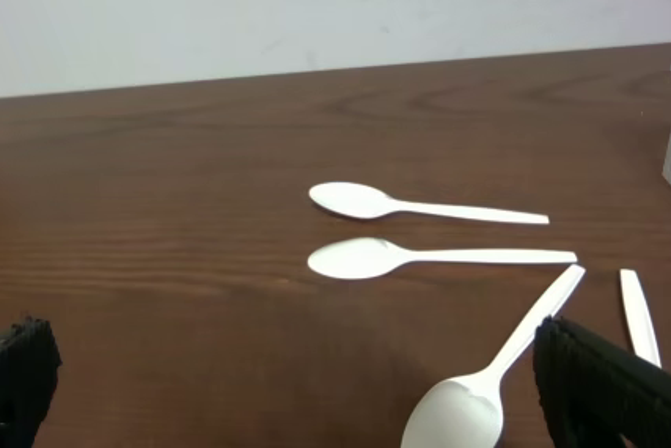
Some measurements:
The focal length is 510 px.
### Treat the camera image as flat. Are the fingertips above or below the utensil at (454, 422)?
above

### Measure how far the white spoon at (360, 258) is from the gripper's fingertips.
25.3 cm

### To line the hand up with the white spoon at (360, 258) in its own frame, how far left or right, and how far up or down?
4.8 cm to the right / 13.4 cm down

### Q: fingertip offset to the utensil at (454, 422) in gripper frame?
7.9 cm to the right / 14.2 cm down / 9.2 cm forward

